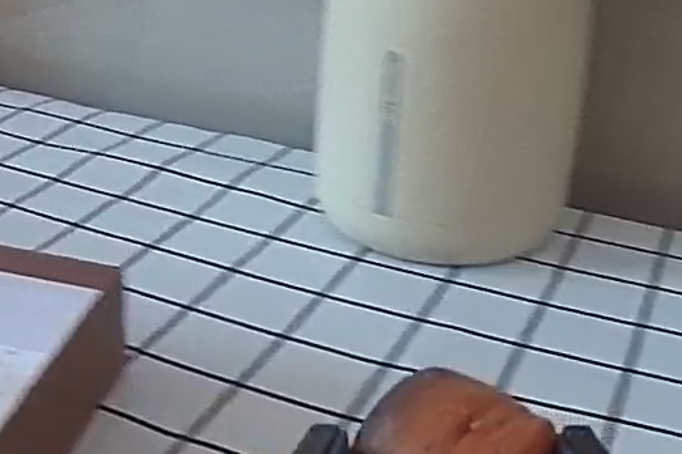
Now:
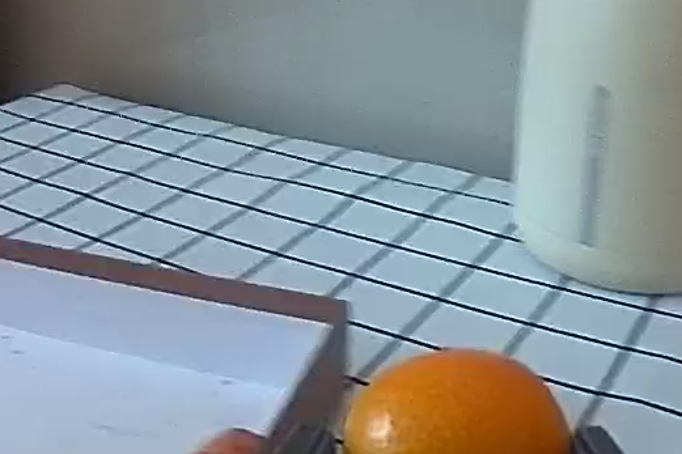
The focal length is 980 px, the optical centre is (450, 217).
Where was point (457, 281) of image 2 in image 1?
[253, 252]
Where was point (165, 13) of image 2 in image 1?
out of view
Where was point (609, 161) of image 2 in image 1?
[404, 128]
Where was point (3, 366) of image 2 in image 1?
out of view
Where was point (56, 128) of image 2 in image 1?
out of view
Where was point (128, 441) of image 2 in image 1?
out of view
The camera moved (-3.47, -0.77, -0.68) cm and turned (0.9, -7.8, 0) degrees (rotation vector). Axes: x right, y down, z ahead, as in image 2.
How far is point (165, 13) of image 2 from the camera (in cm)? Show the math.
In image 1: out of view, so can't triangulate
Depth ~ 71.5 cm
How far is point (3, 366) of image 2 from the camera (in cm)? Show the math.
In image 1: out of view, so can't triangulate
Depth ~ 38.4 cm
